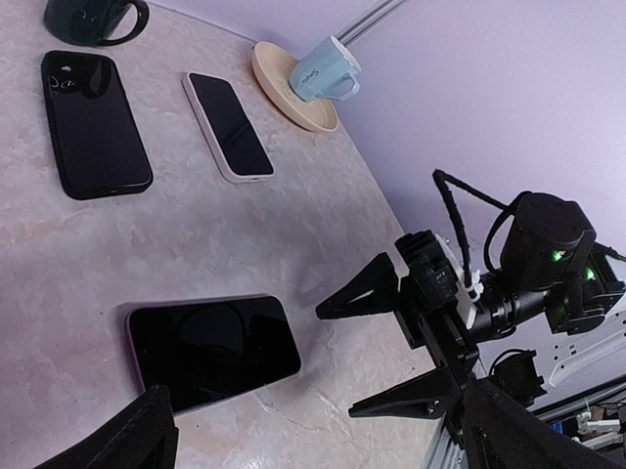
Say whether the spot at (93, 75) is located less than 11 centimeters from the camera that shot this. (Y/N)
N
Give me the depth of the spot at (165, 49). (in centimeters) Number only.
35.3
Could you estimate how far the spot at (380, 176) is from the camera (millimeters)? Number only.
762
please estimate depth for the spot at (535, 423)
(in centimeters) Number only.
6.2
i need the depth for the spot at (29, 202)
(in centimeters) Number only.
16.9
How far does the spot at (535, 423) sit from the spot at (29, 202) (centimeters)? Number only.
26.7
